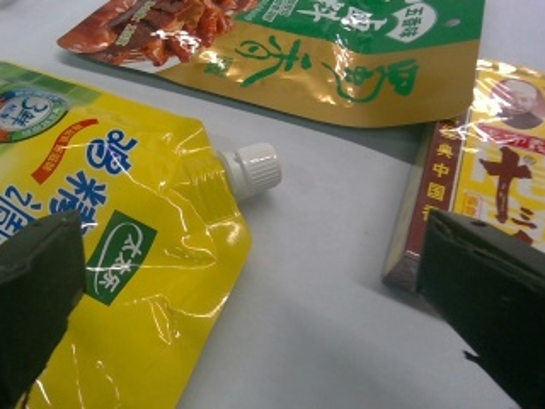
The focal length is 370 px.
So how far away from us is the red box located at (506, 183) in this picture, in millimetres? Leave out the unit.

138

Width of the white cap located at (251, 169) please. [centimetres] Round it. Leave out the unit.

2

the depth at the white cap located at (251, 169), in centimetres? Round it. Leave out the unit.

15

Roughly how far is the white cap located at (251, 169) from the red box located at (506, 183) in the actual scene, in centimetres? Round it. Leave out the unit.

10

